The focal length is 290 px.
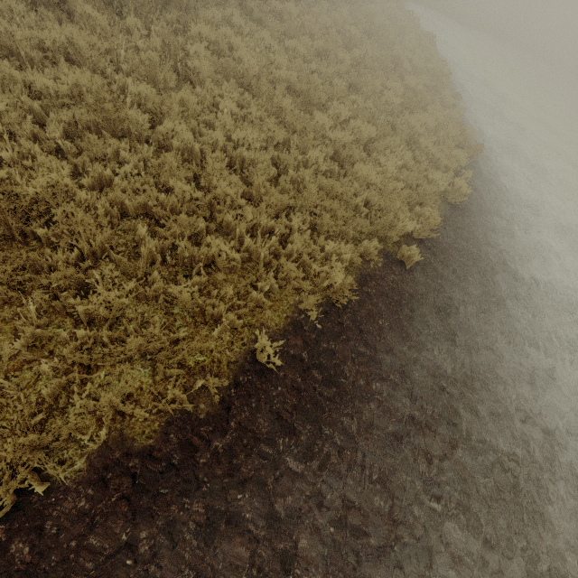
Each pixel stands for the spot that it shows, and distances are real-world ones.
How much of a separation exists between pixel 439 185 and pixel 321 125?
371 centimetres

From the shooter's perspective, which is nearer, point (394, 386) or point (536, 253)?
point (394, 386)

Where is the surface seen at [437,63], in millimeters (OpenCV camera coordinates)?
(8080, -12256, 15719)

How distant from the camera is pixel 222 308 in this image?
3.93 metres

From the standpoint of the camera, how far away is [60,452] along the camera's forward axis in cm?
287

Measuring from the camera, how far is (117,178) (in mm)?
4355

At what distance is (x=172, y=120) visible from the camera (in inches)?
203

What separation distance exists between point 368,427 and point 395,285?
115 inches

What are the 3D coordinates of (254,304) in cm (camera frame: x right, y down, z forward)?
(-52, 24, 432)

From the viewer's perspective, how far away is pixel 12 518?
8.36 ft

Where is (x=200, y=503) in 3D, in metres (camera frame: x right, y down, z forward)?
(-0.94, 2.29, 3.09)

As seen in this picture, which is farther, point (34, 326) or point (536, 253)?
point (536, 253)

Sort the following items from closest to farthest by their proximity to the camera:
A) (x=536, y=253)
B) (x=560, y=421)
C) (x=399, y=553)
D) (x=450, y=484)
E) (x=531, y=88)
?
1. (x=399, y=553)
2. (x=450, y=484)
3. (x=560, y=421)
4. (x=536, y=253)
5. (x=531, y=88)

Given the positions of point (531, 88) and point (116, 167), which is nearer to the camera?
point (116, 167)

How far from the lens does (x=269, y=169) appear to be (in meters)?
6.08

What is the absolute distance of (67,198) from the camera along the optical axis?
4051 millimetres

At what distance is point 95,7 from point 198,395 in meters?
8.28

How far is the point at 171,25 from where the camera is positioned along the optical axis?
770 centimetres

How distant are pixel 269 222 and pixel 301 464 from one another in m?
3.70

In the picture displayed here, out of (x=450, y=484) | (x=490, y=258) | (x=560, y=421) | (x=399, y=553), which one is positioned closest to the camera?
(x=399, y=553)

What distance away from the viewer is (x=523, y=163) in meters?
14.3
